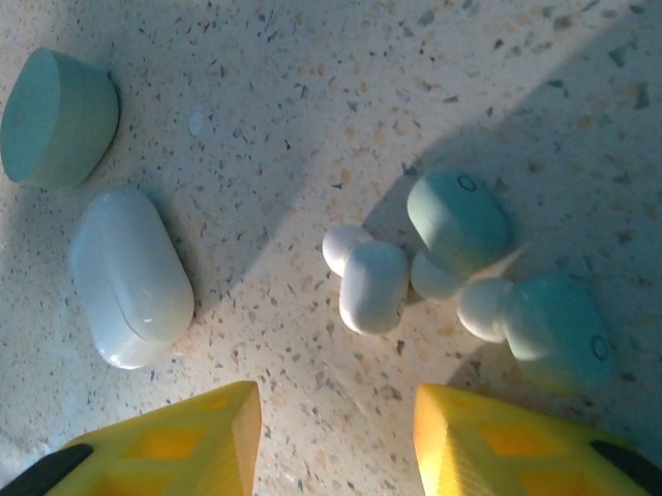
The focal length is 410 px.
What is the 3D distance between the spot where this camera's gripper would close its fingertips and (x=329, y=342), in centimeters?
1.9

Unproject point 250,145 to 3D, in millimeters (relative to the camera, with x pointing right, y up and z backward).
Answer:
(-25, 33, -124)

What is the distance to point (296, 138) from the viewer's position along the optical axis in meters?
0.115

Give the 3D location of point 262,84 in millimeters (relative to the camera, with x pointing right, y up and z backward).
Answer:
(-21, 51, -122)

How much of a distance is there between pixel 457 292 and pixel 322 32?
0.256 feet

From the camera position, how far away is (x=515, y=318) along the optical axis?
0.072 meters

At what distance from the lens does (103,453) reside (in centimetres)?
6.1

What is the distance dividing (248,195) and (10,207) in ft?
0.624

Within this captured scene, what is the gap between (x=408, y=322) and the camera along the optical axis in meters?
0.096

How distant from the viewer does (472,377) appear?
88 millimetres

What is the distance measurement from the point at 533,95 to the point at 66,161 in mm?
165

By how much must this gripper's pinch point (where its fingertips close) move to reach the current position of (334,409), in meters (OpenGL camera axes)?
(-0.001, -0.007, -0.015)

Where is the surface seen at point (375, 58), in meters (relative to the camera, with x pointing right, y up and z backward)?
(0.011, 0.048, -0.101)

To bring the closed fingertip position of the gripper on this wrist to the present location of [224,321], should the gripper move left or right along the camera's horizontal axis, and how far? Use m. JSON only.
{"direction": "left", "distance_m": 0.036}

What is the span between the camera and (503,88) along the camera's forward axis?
84 mm

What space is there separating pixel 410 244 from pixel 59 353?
0.189 m

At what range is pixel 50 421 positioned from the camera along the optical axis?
0.663 ft

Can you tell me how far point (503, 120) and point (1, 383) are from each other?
29.6cm

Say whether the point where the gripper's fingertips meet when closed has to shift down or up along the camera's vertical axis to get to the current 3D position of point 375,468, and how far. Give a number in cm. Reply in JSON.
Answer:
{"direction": "down", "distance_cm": 2.0}

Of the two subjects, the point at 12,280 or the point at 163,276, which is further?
the point at 12,280

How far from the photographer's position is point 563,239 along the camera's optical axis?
78mm

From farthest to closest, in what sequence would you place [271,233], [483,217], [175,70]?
1. [175,70]
2. [271,233]
3. [483,217]

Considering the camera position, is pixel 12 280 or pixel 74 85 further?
pixel 12 280

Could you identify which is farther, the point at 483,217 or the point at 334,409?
the point at 334,409

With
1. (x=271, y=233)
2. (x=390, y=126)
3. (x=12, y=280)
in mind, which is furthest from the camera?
(x=12, y=280)

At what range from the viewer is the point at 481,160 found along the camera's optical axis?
8.7 cm
